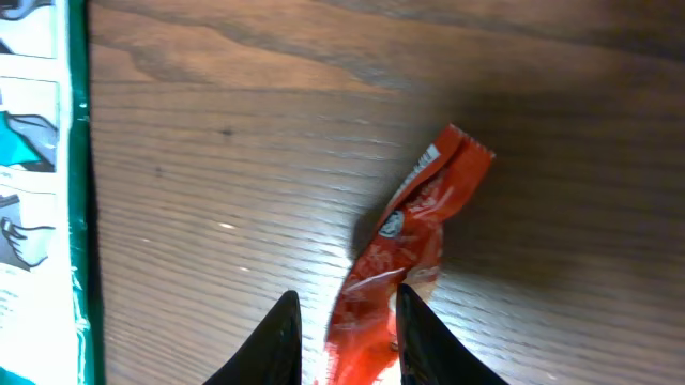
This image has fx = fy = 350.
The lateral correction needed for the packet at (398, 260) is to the right.
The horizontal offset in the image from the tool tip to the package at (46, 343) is 13.9 centimeters left.
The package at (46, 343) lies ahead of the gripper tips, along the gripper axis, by 4.6 centimeters.
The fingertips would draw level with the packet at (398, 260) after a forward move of 0.6 centimeters.
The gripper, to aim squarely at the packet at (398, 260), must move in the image up.
